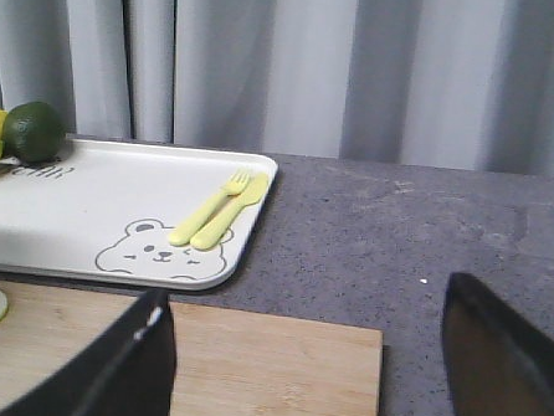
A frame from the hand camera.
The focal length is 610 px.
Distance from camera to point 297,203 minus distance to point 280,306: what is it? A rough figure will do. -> Approximately 157 mm
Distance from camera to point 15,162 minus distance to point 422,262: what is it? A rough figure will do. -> Approximately 169 mm
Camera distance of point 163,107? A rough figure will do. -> Approximately 784 mm
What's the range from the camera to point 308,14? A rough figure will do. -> Approximately 722 mm
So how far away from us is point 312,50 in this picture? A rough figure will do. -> Approximately 738 mm
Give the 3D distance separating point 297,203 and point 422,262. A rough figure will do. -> Approximately 158 mm
